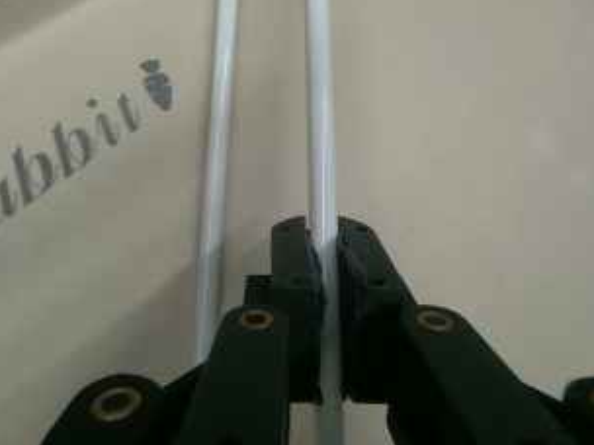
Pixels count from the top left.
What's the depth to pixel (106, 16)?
15 cm.
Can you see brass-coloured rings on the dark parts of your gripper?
Yes, there are brass-coloured rings on the dark gripper parts.
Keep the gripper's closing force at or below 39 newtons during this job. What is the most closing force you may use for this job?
You may use at most 39 newtons of closing force.
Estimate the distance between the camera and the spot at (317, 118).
12 cm.
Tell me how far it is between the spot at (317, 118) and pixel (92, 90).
8 cm.
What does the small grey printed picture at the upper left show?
It shows a carrot.
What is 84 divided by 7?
12
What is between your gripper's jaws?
A thin white rod
